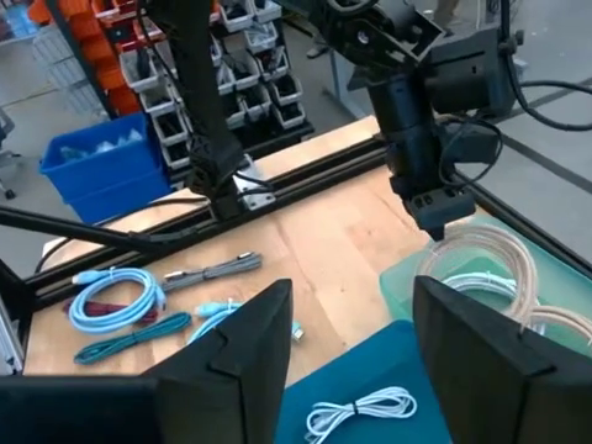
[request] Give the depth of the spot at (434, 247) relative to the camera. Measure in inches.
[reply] 17.8 inches
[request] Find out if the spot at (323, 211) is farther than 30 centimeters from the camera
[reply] yes
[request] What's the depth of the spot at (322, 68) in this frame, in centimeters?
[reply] 349.5 centimeters
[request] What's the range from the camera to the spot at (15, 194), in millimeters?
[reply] 2873 millimeters
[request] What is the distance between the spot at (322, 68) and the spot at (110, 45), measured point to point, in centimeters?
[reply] 179.3 centimeters
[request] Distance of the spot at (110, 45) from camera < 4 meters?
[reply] yes
